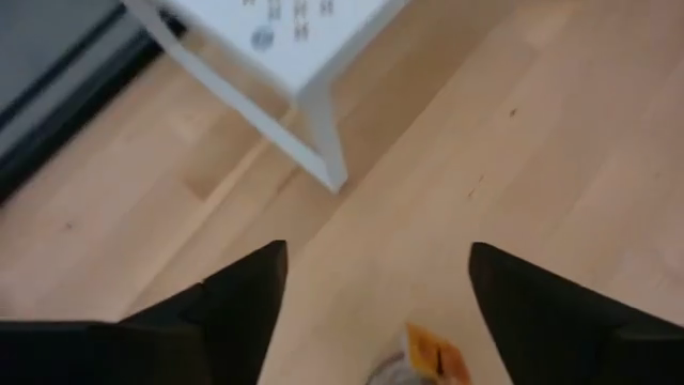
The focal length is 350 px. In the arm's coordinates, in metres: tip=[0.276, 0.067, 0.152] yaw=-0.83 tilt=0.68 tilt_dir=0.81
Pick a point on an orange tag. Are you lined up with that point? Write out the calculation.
Orange tag: pixel (435, 357)
Spot straight below the gripper: (371, 290)
Offset right in the picture: about 0.034 m
Offset up in the picture: about -0.041 m
Picture right, in the arm's axes = (cos(yaw), sin(yaw)) = (cos(-0.83), sin(-0.83)) = (0.675, -0.738)
Picture up, in the arm's axes = (-sin(yaw), cos(yaw)) = (0.738, 0.675)
Move = offset right * picture right + offset up * picture up = 0.034 * (0.675, -0.738) + (-0.041) * (0.738, 0.675) = (-0.007, -0.053) m
New position = tip + move = (0.276, 0.067) + (-0.007, -0.053) = (0.269, 0.014) m
Distance to move = sqrt((-0.007)^2 + (-0.053)^2) = 0.053 m
Lined up (within 0.02 m)? 0.053 >= 0.02, so no
